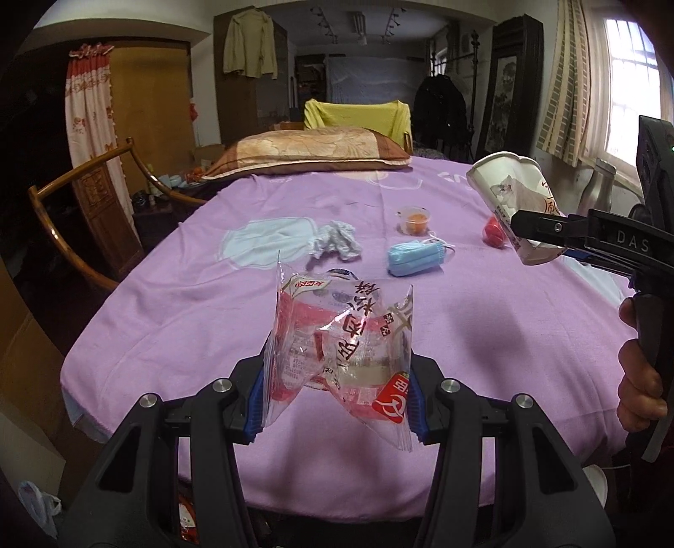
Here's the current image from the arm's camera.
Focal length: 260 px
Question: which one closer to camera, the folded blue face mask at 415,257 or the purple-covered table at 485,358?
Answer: The purple-covered table

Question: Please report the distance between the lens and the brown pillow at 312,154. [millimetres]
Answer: 652mm

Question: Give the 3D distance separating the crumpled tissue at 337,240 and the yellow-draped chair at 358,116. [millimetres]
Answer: 1170mm

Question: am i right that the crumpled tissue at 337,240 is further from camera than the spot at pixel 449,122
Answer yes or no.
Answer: No

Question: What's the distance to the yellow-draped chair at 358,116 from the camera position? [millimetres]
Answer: 1200mm

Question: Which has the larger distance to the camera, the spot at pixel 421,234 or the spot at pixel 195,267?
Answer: The spot at pixel 421,234

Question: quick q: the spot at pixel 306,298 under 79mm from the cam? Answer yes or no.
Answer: No

